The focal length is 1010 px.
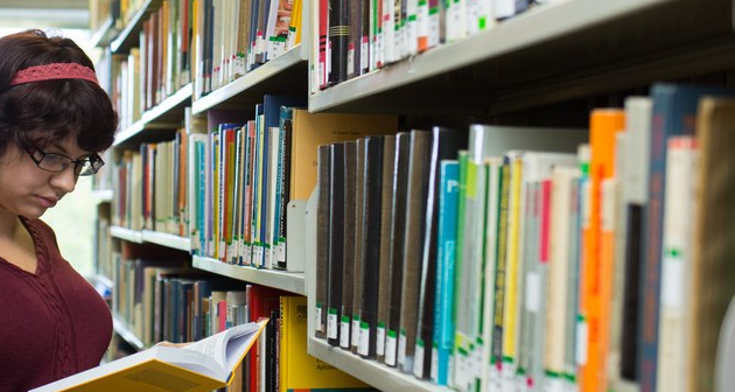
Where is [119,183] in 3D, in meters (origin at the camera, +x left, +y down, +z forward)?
(1.02, -0.05, 4.10)

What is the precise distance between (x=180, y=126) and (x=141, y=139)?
0.81 metres

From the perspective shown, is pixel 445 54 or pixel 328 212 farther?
pixel 328 212

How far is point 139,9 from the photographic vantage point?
3572 millimetres

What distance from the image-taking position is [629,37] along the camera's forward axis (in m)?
1.03

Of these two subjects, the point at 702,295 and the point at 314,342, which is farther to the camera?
the point at 314,342

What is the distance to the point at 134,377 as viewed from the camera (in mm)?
1307

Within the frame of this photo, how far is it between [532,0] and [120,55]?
369cm

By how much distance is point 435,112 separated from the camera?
155 centimetres

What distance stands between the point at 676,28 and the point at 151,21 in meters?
2.60

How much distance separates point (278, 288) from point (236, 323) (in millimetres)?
250

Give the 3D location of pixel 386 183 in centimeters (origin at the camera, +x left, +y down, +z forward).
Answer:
(-2, -1, 125)

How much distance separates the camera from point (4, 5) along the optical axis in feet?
20.9

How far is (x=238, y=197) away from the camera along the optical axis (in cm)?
203

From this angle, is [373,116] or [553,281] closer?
[553,281]

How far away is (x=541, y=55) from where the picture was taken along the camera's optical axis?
1176 mm

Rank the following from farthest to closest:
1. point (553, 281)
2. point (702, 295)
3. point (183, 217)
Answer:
point (183, 217), point (553, 281), point (702, 295)

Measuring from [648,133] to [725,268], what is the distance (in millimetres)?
109

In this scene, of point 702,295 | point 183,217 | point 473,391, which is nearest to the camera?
point 702,295

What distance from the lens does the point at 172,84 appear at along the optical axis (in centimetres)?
292

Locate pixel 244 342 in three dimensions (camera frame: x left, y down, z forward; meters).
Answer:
(0.18, 0.21, 1.46)

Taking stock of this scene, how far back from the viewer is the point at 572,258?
0.85 metres

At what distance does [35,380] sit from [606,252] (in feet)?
3.38
